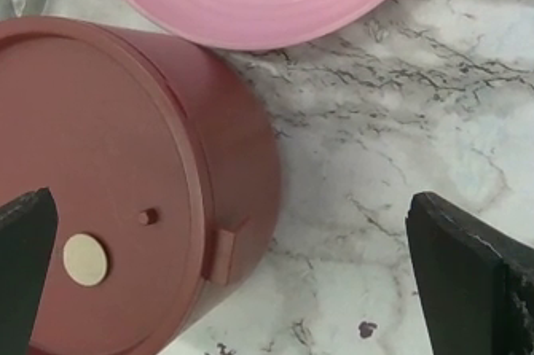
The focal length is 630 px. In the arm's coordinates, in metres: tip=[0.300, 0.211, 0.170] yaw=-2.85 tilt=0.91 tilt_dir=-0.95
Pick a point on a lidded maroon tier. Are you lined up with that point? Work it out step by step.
Lidded maroon tier: pixel (58, 171)
Going straight down, the gripper lands at: (374, 160)
Error right in the picture ≈ -0.106 m
Error up in the picture ≈ 0.001 m
Picture right, in the arm's axes = (cos(yaw), sin(yaw)) = (cos(-2.85), sin(-2.85)) = (-0.958, -0.287)
Picture up, in the arm's axes = (-sin(yaw), cos(yaw)) = (0.287, -0.958)
Move = error right × picture right + error up × picture up = -0.106 × (-0.958, -0.287) + 0.001 × (0.287, -0.958) = (0.102, 0.029) m
Target = tip + move = (0.300, 0.211) + (0.102, 0.029) = (0.402, 0.240) m
Length of the move = √(0.102² + 0.029²) = 0.106 m
Lined up (within 0.02 m)? 0.106 ≥ 0.02, so no
